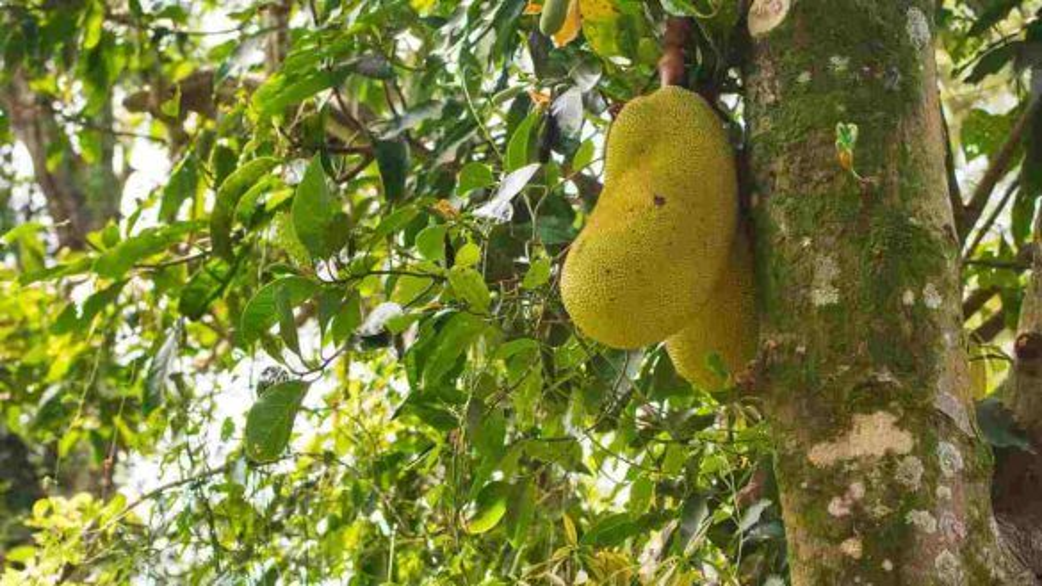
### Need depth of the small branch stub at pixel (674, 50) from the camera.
I'd say 2.974 m.

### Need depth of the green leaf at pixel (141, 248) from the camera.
I'd say 3.605 m.

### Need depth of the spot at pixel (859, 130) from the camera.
I'd say 2.670 m.

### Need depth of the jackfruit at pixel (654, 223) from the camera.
I'd say 2.806 m.

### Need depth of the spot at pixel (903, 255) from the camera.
I'd say 2.584 m.

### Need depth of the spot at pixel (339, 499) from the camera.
I'd say 4.051 m.

